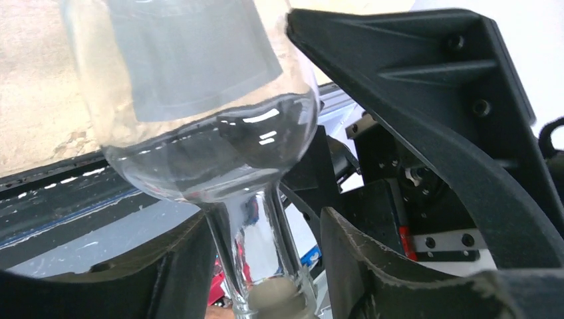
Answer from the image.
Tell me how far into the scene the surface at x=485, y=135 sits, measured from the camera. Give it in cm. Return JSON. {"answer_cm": 11.3}
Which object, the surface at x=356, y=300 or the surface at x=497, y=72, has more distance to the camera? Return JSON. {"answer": "surface at x=497, y=72"}
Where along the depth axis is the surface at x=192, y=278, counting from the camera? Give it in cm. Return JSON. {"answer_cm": 9.8}
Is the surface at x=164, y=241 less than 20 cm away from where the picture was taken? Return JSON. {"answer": true}
